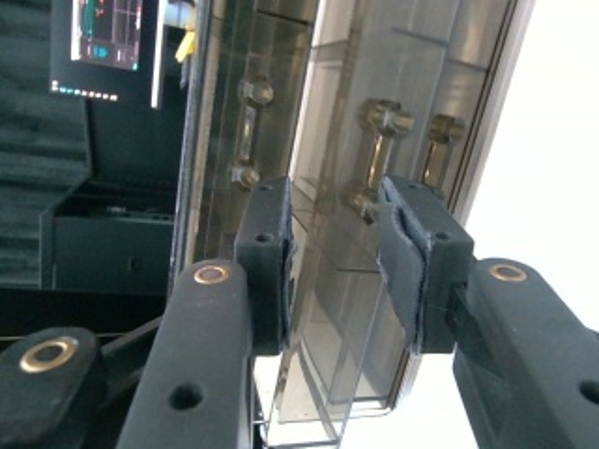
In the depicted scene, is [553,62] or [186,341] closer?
[186,341]

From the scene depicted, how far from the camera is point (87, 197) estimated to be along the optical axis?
1.221 m

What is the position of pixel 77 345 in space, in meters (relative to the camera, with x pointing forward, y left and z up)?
(0.064, 0.035, -0.019)

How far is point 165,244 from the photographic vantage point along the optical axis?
1117mm

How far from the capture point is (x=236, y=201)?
0.128 metres

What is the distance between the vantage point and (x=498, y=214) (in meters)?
0.146

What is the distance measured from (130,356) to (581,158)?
133mm

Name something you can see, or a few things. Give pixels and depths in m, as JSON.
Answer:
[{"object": "small drawer handle", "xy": [375, 156], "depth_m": 0.127}, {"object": "bottom drawer", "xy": [332, 373], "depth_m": 0.155}]

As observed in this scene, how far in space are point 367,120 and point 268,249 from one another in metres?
0.065

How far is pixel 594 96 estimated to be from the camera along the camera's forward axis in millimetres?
118

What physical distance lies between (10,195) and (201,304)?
5.477 feet

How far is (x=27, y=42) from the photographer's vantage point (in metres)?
1.316

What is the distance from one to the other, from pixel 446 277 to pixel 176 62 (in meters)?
1.387

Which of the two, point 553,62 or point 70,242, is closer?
point 553,62

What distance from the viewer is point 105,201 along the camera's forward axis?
1.236 meters

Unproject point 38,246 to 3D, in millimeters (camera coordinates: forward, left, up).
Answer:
(1466, 936, -77)

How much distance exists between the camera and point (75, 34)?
1.208 meters

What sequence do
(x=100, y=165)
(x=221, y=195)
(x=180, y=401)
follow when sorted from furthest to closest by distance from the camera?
(x=100, y=165) → (x=221, y=195) → (x=180, y=401)
